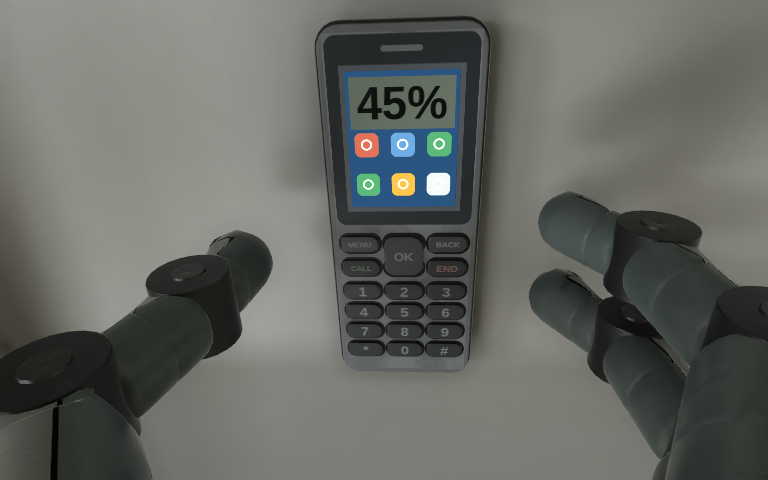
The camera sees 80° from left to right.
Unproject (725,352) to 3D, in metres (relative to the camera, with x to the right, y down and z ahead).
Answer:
(0.047, 0.015, 0.062)

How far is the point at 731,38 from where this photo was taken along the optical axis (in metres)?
0.125

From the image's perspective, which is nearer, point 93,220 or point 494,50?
point 494,50

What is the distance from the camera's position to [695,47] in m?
0.126

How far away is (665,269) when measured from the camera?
0.084m

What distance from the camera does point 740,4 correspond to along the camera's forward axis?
0.397ft

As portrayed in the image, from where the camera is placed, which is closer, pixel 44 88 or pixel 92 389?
pixel 92 389

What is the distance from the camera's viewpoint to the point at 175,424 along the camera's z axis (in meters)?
0.205

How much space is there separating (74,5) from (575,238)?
0.150 m

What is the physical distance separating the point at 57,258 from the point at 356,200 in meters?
0.117

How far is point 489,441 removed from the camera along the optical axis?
19.8 centimetres

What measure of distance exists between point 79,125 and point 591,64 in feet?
0.515

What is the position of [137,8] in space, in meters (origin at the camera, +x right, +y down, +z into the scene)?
(-0.070, -0.066, 0.130)

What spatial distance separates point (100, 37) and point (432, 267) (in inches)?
4.73

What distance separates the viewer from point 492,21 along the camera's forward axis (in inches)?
4.96

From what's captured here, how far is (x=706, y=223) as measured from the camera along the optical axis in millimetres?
149

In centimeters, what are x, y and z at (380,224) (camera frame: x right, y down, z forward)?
(-0.1, -0.5, 14.2)

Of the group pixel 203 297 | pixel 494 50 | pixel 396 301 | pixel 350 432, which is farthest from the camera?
pixel 350 432

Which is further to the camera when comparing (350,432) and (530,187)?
(350,432)

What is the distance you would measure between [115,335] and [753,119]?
0.173 m

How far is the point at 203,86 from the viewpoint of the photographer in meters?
0.138

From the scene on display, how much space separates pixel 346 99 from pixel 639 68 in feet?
0.272

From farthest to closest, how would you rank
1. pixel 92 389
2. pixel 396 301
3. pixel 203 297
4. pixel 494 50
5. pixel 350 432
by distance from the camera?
pixel 350 432
pixel 396 301
pixel 494 50
pixel 203 297
pixel 92 389
